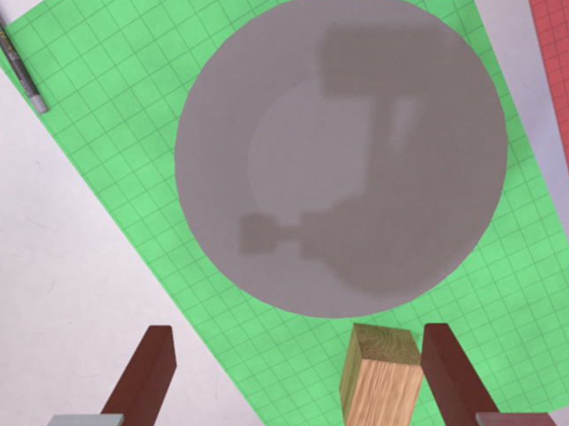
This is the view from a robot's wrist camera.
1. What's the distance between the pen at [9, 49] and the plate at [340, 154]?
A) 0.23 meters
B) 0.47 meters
A
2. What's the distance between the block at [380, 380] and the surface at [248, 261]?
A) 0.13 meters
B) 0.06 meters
A
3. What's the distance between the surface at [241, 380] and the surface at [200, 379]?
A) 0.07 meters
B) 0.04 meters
B
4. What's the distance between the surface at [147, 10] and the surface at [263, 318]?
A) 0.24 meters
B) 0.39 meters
A
